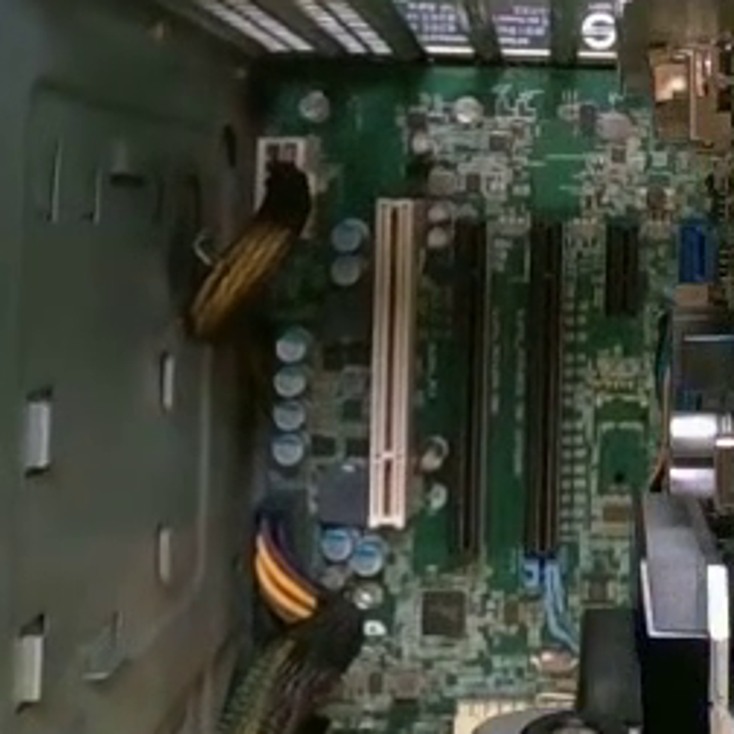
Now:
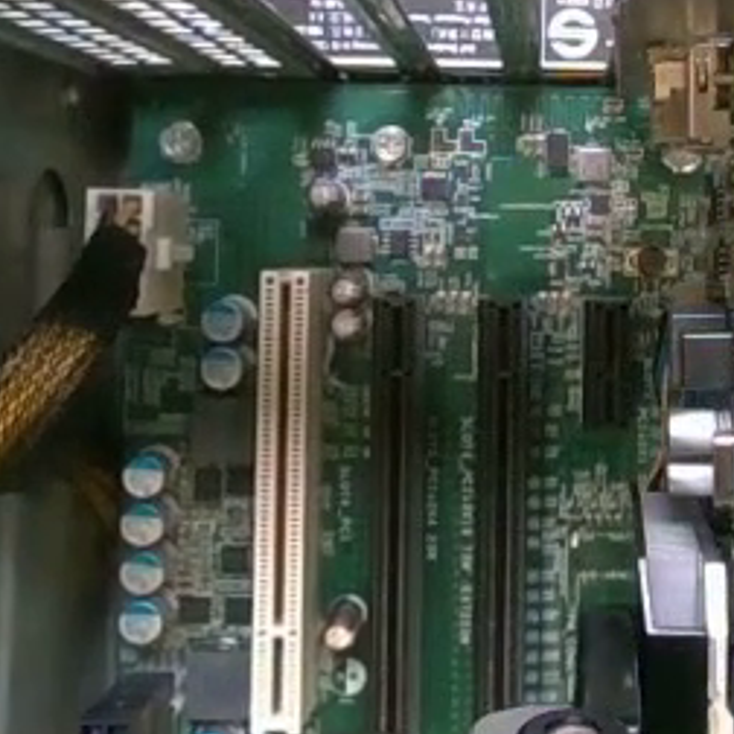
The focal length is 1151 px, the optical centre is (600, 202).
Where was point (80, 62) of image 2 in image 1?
[252, 50]
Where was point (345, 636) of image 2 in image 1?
[434, 462]
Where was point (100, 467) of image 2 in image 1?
[258, 340]
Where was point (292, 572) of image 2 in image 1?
[398, 415]
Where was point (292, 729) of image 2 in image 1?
[398, 524]
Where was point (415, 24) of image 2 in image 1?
[493, 25]
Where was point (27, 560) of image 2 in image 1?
[216, 398]
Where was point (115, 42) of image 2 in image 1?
[286, 35]
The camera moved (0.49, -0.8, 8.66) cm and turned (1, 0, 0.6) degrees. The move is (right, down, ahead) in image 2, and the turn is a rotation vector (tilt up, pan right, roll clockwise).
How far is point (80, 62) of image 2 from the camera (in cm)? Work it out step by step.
Match in image 1: (252, 50)
Lens distortion: small
Corrected for the turn = (252, 50) rotated by (-1, 0, -0.6) degrees = (251, 74)
Shift in x = 251 - 80 = 171 px
Pixels from centre = 251 - 600 = -349 px
Depth = (focal length * move right - pixels from centre * move ahead) / shift = (1151 * 0.49 - (-349) * 8.66) / 171 = (563.99 - (-3022.34)) / 171 = 3586.33 / 171 = 21.0 cm
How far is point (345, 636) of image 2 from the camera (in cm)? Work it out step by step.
Match in image 1: (434, 462)
Lens distortion: small
Corrected for the turn = (434, 462) rotated by (-1, 0, -0.6) degrees = (436, 485)
Shift in y = 485 - 636 = -151 px
Pixels from centre = 485 - 202 = 283 px
Depth = (focal length * move down - pixels from centre * move ahead) / shift = (1151 * (-0.8) - 283 * 8.66) / (-151) = (-920.8 - 2450.78) / (-151) = -3371.58 / (-151) = 22.3 cm
